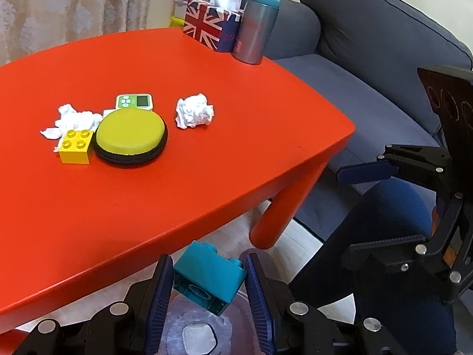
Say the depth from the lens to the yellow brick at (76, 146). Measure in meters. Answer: 0.215 meters
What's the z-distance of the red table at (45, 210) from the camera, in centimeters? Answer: 18.8 centimeters
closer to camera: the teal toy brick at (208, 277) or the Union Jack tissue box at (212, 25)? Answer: the teal toy brick
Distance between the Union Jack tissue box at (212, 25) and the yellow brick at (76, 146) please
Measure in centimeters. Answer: 41.8 centimeters
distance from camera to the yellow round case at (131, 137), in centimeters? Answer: 22.4 centimeters
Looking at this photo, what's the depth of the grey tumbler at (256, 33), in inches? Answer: 16.0 inches
